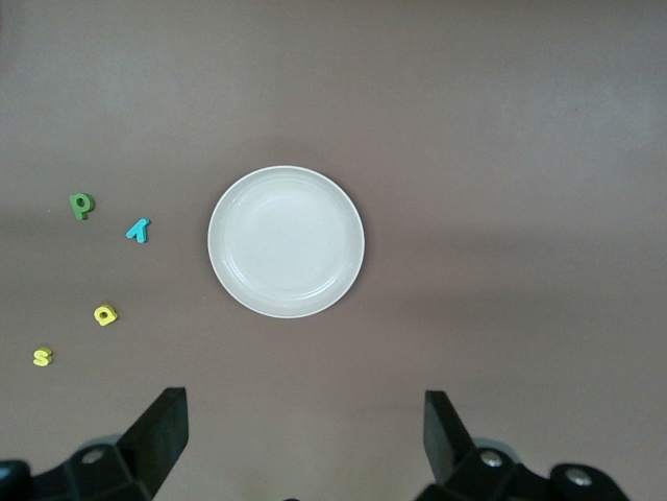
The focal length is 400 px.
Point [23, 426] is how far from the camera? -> 60.2 cm, roughly.
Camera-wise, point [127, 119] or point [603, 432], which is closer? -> Point [127, 119] is closest.
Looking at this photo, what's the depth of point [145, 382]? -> Its depth is about 58.7 cm.
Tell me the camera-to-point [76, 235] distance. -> It's 53.4 cm away.
